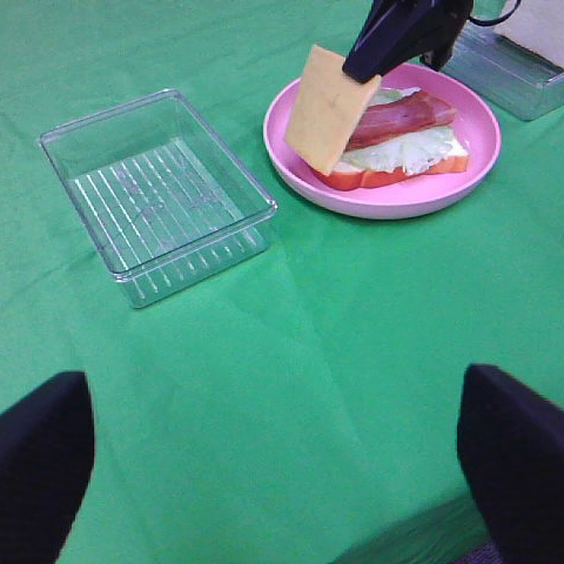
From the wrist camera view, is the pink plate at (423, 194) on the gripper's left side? No
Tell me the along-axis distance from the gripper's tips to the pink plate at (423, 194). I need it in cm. Approximately 38.6 cm
